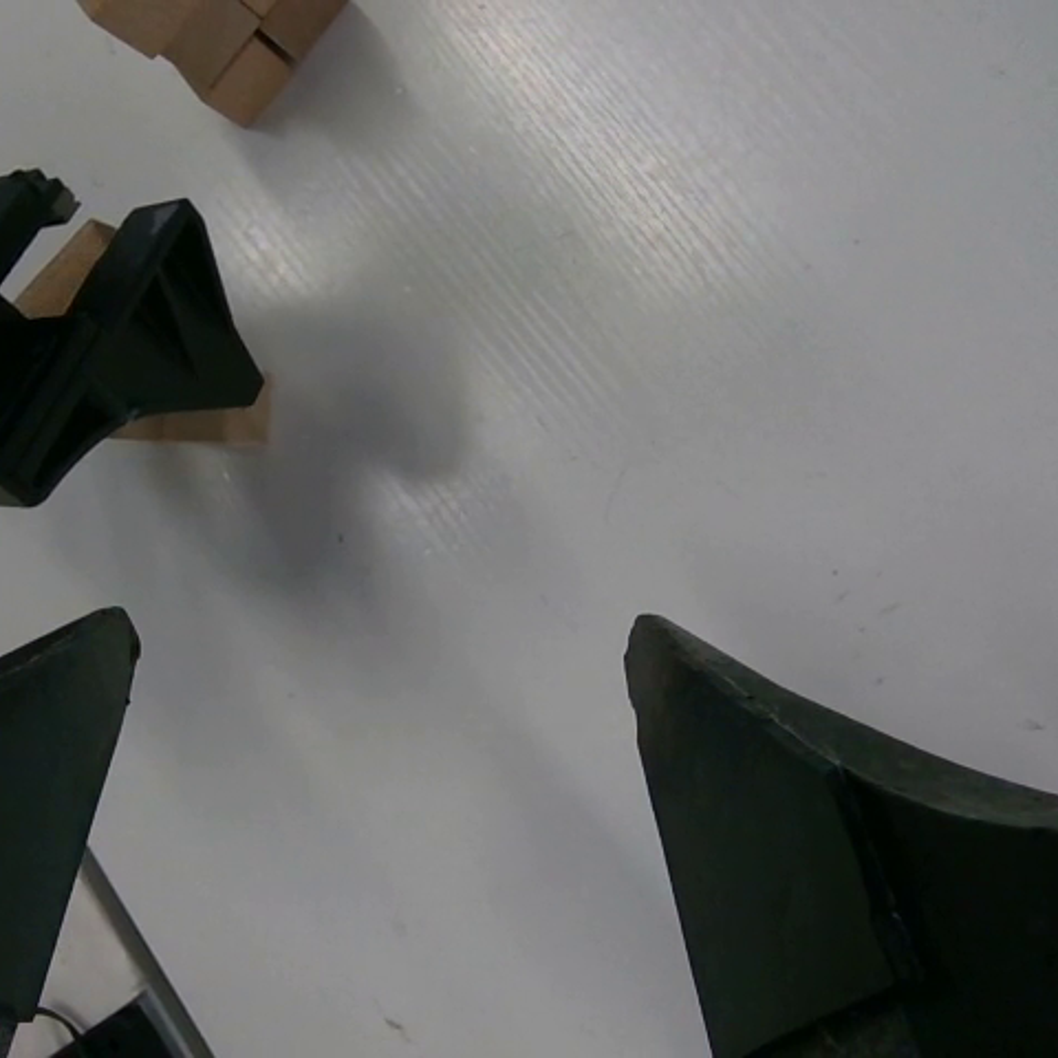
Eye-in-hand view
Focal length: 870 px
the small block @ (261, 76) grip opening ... 0.030 m
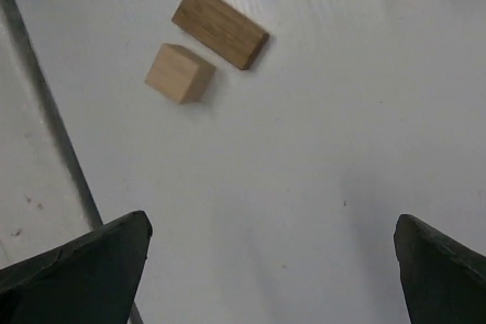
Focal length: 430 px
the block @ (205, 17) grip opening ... 0.029 m
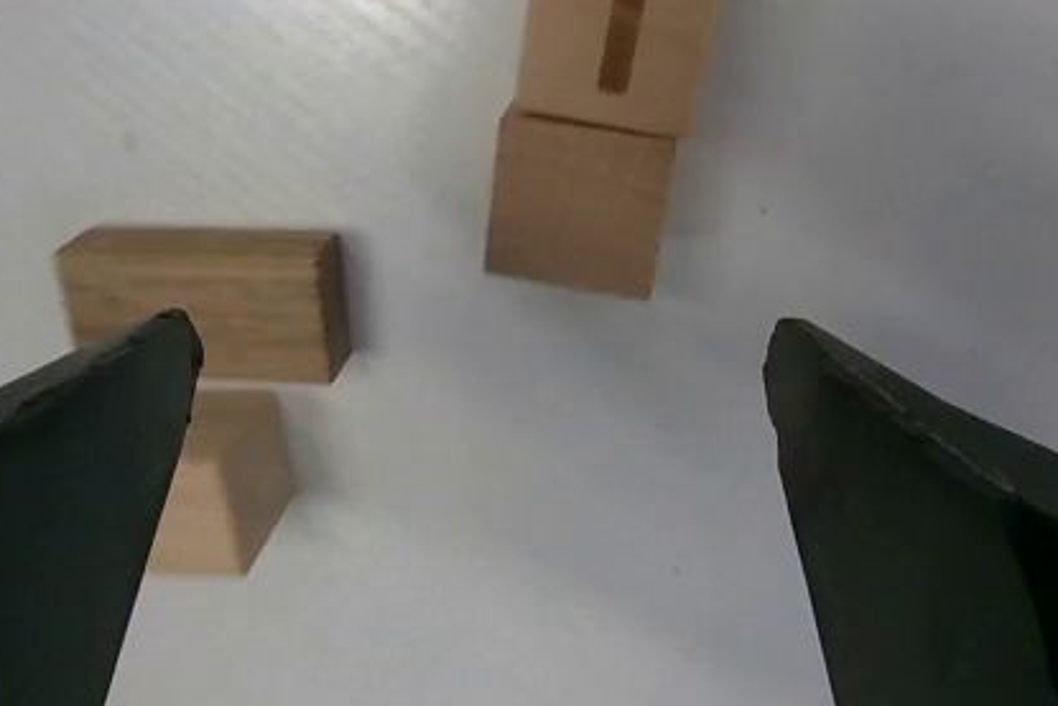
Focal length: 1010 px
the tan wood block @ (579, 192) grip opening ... 0.029 m
